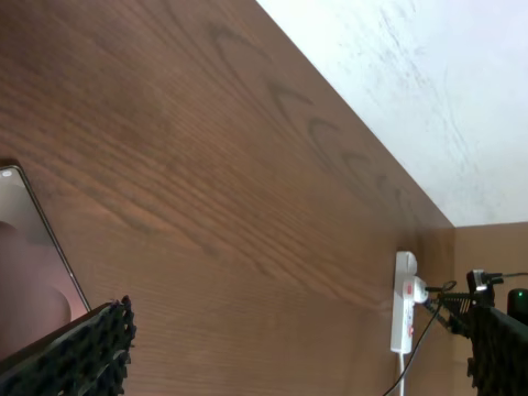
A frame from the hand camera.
gripper lateral delta to the phone - Left by 0.203 metres.
TCP to the phone along tool axis - 0.121 metres.
